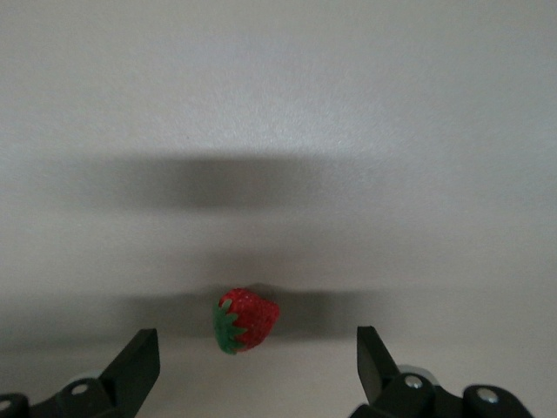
Need the left-right offset of the strawberry at pixel (244, 317) wrt the fingertips. I need it in metres.
Answer: 0.007m left.
How far ahead of the fingertips is the strawberry at pixel (244, 317), measured along the gripper's pointing direction in metres?
Answer: 0.009m.
What up/down adjustment of the end effector, in its own frame, centers it on the strawberry at pixel (244, 317) in metres?
Answer: 0.004m up.
